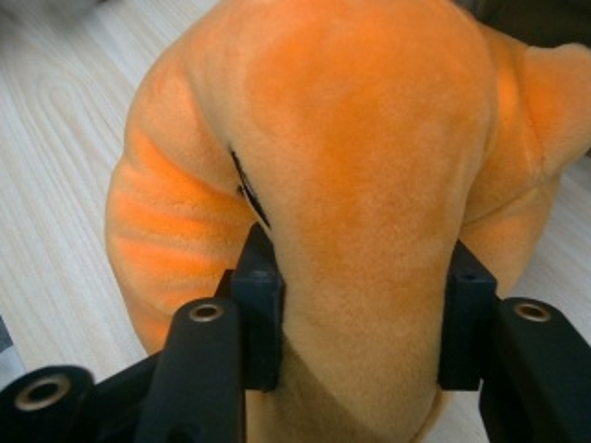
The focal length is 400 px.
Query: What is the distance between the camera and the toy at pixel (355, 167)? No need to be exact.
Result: 70 millimeters
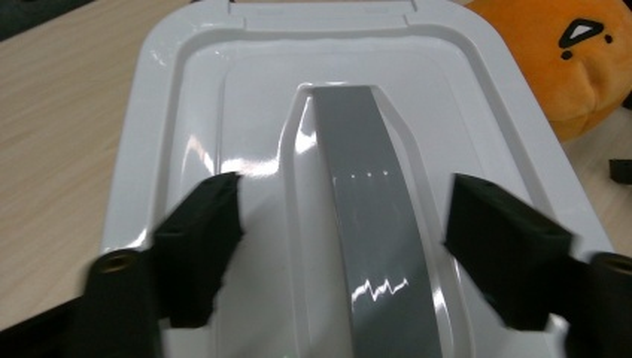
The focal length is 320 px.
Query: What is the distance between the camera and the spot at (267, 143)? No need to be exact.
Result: 121 millimeters
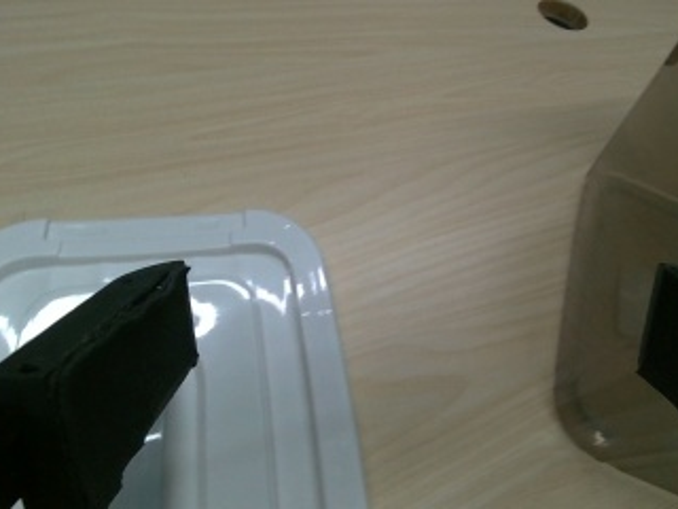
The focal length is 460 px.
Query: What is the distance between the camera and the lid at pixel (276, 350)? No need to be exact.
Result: 218 millimeters
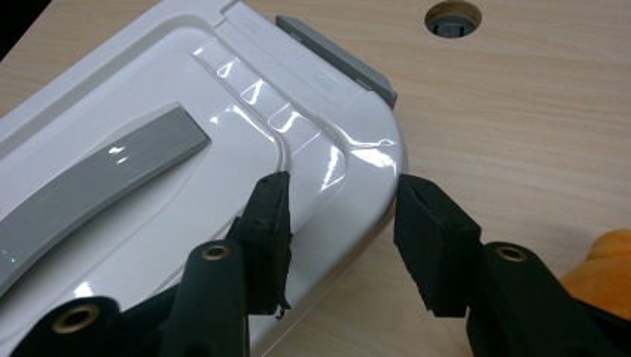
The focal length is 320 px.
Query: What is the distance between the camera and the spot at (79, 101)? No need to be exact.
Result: 204 millimeters
